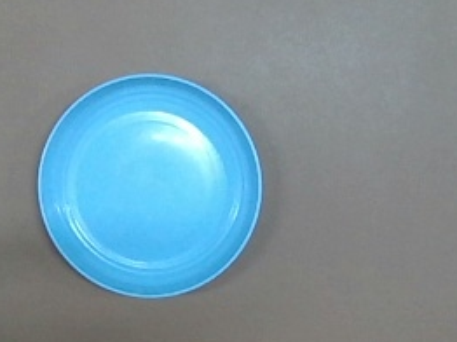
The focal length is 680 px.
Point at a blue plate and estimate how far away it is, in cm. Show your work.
Location: (149, 168)
Endpoints: (150, 75), (150, 297)
Apparent size = 297 - 75 = 222 px
True size ~ 19.5 cm
Depth = focal length * true size / apparent size = 680 * 19.5 / 222 = 59.7 cm
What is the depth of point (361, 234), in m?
0.619
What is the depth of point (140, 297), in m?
0.612
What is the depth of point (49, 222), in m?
0.601
